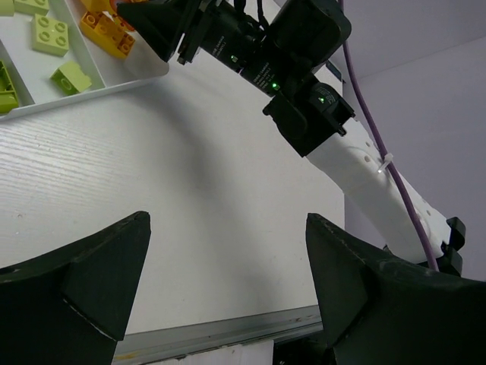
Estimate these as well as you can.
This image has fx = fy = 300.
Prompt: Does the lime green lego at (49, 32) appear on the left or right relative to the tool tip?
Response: Left

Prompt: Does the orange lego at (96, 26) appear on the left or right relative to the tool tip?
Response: Left

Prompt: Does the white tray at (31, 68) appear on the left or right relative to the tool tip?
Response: Left

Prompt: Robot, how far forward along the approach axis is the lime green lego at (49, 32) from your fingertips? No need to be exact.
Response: 25 cm

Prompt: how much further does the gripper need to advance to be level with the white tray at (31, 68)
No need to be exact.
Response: 22 cm

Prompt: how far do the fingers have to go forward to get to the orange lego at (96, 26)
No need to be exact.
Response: 30 cm

